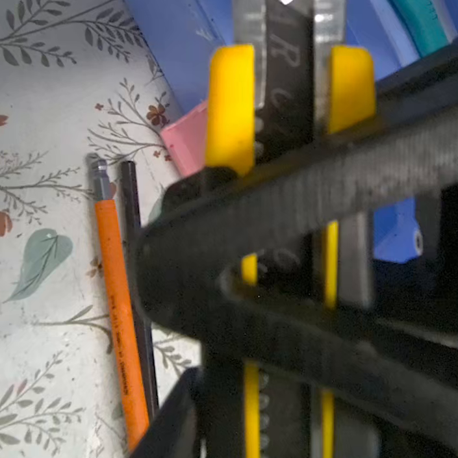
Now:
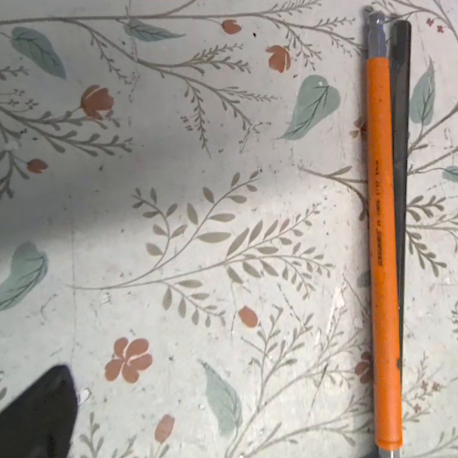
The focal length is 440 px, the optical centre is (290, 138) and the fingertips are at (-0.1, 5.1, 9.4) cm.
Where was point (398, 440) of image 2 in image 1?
out of view
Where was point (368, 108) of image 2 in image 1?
[102, 247]
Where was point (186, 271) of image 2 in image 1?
out of view
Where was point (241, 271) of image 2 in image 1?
out of view
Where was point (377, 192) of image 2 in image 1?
[115, 325]
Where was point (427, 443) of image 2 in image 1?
out of view
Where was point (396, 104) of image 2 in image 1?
[127, 238]
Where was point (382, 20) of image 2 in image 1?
[105, 165]
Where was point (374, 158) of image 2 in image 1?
[110, 293]
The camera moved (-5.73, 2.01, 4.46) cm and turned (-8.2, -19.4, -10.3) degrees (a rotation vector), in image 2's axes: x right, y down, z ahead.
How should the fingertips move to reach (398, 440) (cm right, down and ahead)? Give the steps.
In image 1: out of view, so can't triangulate
Depth by eye ≈ 18.5 cm
Right of the camera ≈ 4.5 cm
Down from the camera ≈ 11.9 cm
From the fingertips = (right, down, depth) - fingertips = (4.5, 11.9, 18.5) - (-0.1, 5.1, 9.4) = (4.6, 6.8, 9.1) cm
Between the fingers? no
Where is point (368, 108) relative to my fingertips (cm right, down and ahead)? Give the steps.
In image 1: (102, 247)
Lens distortion: small
With the camera's turn undone = (102, 247) rotated by (8.2, 19.4, 10.3) degrees = (254, 157)
Parallax in x = 254 - 368 = -114 px
Pixels from centre = 254 - 290 = -36 px
Depth = (focal length * move right - pixels from centre * move ahead) / parallax = (440 * (-5.73) - (-36) * 4.46) / (-114) = (-2521.2 - (-160.56)) / (-114) = -2360.64 / (-114) = 20.7 cm
Right of the camera = (x - centre x) * depth / focal length = (368 - 290) * 20.7 / 440 = 3.7 cm
Down from the camera = (y - centre y) * depth / focal length = (108 - 138) * 20.7 / 440 = -1.4 cm
From the fingertips = (right, down, depth) - fingertips = (3.7, -1.4, 20.7) - (-0.1, 5.1, 9.4) = (3.8, -6.5, 11.3) cm
Between the fingers? no
